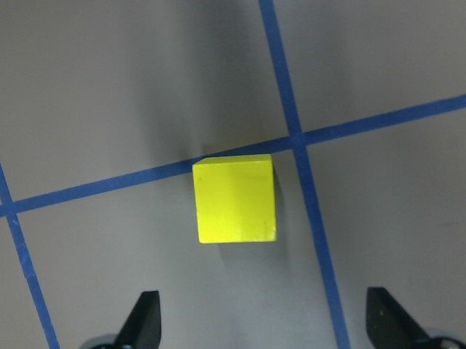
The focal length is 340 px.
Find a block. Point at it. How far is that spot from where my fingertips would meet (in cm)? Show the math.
Where the fingertips would meet: at (261, 296), depth ≈ 16.0 cm
Block: at (234, 185), depth ≈ 20.9 cm
Forward = object depth − fingertip depth = 20.9 − 16.0 = 4.9 cm
Right of the fingertips ≈ -1.3 cm
Down from the fingertips ≈ -5.1 cm
Straight-line distance = √(forward² + right² + down²) = √(4.9² + (-1.3)² + (-5.1)²) = 7.2 cm
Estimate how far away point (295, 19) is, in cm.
23.9
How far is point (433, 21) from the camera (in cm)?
23.2
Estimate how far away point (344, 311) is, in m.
0.262
